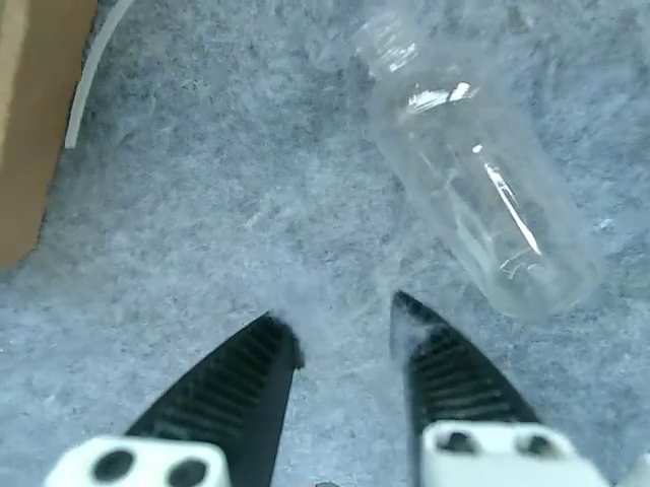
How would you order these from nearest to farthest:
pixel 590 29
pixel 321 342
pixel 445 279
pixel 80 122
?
pixel 590 29
pixel 80 122
pixel 445 279
pixel 321 342

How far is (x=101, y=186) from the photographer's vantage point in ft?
0.592

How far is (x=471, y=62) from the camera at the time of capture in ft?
0.499

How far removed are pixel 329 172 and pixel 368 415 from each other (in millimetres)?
131

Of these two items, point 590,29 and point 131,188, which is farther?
point 131,188

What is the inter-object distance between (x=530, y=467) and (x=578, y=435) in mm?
198

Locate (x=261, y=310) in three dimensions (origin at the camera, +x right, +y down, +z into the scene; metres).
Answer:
(-0.028, 0.030, 0.205)

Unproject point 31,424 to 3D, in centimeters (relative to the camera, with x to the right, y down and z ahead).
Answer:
(-16.1, 9.9, 25.1)

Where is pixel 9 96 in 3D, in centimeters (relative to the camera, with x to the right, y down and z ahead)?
(-8.5, -4.0, 12.4)

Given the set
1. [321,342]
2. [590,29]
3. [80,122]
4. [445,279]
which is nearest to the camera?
[590,29]

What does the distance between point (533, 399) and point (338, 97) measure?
0.170 m

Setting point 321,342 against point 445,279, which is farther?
point 321,342

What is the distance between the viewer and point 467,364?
0.100m

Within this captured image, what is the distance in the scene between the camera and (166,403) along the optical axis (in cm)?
9.2

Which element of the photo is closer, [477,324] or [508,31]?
[508,31]

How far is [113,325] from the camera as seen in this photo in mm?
214

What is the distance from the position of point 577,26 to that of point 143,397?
0.804ft

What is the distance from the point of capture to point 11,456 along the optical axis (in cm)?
26.7

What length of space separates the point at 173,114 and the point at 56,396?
0.169m

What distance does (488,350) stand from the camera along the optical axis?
209 millimetres

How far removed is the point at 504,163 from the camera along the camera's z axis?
16.7 centimetres

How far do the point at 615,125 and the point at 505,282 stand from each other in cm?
7.0

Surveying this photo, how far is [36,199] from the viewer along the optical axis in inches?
6.67
